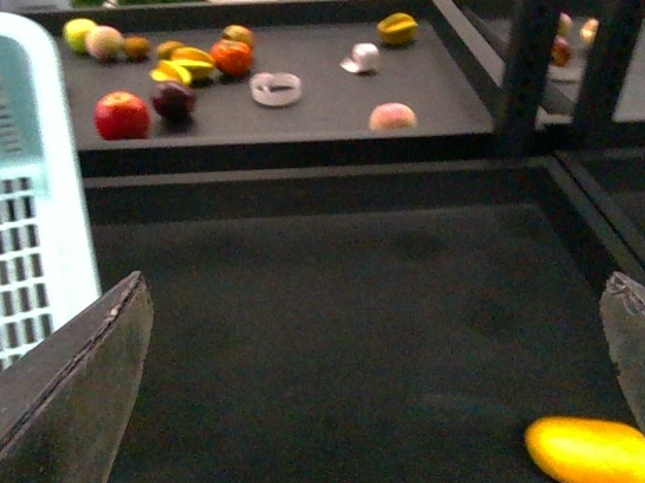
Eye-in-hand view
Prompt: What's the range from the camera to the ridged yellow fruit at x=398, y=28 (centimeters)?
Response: 133 centimeters

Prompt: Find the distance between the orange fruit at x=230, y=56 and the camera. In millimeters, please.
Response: 1213 millimeters

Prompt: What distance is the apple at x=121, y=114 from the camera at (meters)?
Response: 0.98 meters

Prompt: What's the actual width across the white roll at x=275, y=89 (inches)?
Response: 4 inches

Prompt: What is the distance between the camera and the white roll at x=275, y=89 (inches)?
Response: 45 inches

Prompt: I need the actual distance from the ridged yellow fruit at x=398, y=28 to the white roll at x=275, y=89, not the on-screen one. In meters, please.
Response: 0.38 meters

